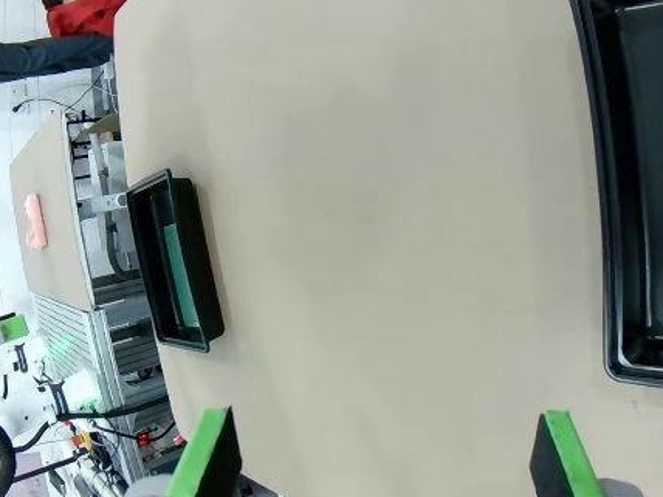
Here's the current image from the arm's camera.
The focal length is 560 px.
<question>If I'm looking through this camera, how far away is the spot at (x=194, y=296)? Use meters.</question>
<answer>Around 0.541 m</answer>
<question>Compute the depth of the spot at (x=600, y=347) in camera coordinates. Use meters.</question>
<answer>Around 0.266 m</answer>
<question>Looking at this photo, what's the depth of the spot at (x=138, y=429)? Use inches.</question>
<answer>Around 66.8 in</answer>
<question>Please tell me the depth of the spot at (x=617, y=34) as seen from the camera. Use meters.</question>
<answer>Around 0.222 m</answer>
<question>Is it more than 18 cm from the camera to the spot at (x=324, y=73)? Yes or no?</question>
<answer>Yes</answer>
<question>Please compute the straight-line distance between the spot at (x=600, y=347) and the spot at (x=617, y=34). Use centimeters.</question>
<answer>Around 16.1 cm</answer>
